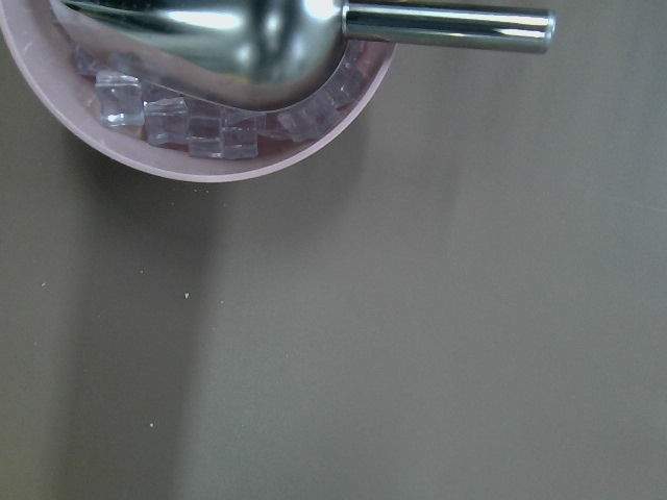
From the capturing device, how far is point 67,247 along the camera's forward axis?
334mm

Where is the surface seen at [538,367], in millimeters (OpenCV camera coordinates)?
(154, 90, 364)

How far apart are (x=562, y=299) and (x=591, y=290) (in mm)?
23

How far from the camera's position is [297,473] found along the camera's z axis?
1.182 feet

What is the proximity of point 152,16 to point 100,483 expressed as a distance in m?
0.32

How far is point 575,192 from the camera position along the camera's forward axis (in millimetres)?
352

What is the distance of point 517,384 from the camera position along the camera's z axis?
364 millimetres

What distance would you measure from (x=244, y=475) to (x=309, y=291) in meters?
0.15

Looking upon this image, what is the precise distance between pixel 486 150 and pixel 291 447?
10.24 inches

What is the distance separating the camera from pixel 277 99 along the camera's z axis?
248mm

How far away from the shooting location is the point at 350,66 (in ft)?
0.89

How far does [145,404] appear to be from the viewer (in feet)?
1.14

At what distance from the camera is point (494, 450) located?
368mm

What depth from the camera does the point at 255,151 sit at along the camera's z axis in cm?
29.0

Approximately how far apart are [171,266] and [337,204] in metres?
0.12

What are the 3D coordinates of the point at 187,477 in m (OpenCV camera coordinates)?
(-0.109, 0.169, 0.355)

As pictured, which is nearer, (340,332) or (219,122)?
(219,122)

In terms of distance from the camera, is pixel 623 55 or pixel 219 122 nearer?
pixel 219 122

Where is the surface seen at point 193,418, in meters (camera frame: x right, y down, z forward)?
(-0.103, 0.124, 0.351)

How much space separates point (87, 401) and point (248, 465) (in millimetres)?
125

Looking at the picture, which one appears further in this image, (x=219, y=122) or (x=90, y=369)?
(x=90, y=369)
